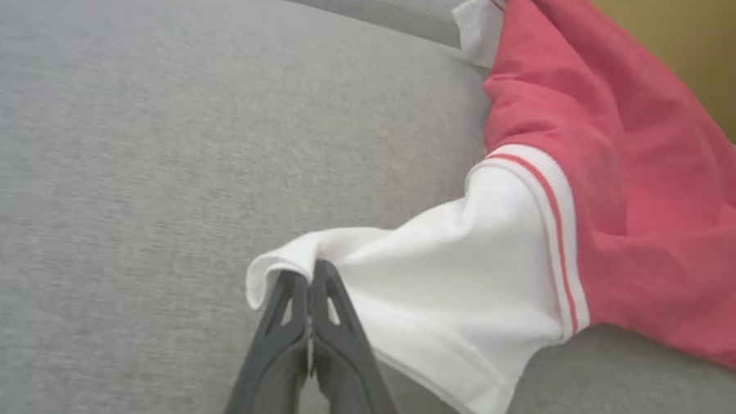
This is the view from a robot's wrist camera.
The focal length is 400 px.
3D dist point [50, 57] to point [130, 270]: 145 millimetres
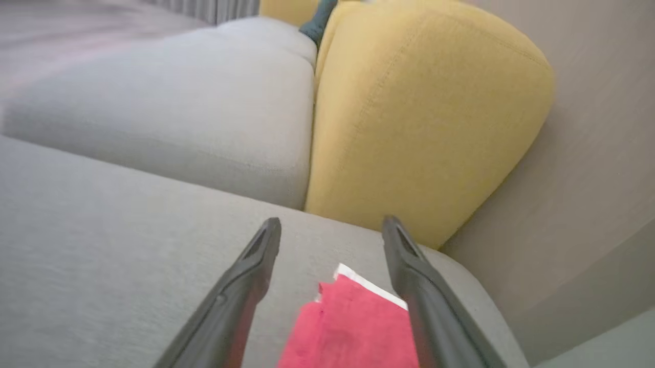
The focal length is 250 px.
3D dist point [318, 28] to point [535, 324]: 2189 millimetres
